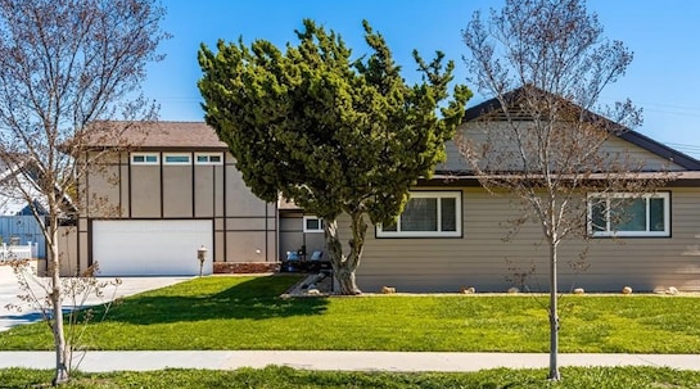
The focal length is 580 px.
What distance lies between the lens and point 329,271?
1959cm

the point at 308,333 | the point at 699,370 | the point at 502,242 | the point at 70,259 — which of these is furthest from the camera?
the point at 70,259

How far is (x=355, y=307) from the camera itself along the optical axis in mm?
11222

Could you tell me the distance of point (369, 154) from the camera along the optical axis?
11.4 metres

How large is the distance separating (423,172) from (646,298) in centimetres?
549

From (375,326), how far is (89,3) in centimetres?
606

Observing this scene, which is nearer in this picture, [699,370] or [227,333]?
[699,370]

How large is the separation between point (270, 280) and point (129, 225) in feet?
28.2

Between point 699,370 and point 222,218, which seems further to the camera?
point 222,218

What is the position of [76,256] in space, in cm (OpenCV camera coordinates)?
(-1117, 252, 2358)

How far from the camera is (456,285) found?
13760 millimetres

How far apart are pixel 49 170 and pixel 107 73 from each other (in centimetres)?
115

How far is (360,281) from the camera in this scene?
13832mm

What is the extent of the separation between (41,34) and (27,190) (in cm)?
160

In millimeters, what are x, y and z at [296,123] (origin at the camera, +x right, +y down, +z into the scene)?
(-1079, -1413, 11560)

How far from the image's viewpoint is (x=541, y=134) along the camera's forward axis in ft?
19.7

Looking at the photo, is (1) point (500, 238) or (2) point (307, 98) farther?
(1) point (500, 238)

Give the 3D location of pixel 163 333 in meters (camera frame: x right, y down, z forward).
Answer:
(-2.89, 2.15, 8.92)

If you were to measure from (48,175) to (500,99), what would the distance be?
16.1 feet

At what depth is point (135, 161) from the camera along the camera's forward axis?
23616 millimetres

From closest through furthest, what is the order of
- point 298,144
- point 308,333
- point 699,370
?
point 699,370, point 308,333, point 298,144

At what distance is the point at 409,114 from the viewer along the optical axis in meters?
11.5

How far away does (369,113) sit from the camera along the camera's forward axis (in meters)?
11.6
